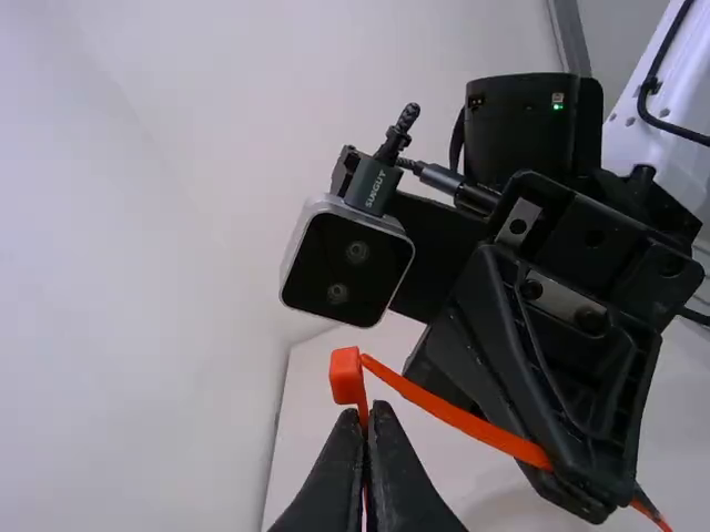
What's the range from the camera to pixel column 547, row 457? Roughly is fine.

9 centimeters

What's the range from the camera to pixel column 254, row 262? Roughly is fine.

96 centimeters

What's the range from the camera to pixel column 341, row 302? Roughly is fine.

16 centimeters

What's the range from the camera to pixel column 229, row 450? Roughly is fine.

67 centimeters

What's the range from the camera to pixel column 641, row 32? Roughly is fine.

81 centimeters

